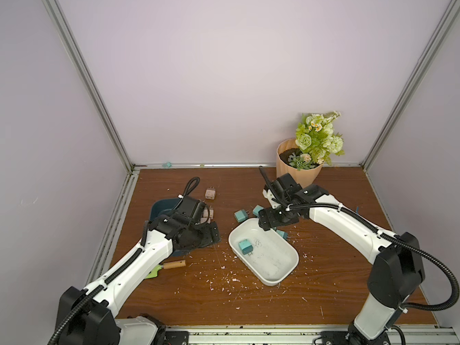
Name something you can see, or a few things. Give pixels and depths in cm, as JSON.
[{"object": "brown plug far single", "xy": [210, 193], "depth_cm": 110.0}, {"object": "green artificial flower plant", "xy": [316, 142], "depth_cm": 93.4}]
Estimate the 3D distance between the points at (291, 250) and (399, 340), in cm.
38.3
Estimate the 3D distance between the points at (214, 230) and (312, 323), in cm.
43.1
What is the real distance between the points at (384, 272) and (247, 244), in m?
0.534
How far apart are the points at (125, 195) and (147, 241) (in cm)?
71.6
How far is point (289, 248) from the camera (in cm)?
89.2
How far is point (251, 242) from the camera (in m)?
0.966
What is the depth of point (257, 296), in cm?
84.5
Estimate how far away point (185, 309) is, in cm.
82.2
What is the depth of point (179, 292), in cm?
85.3
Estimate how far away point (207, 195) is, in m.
1.099
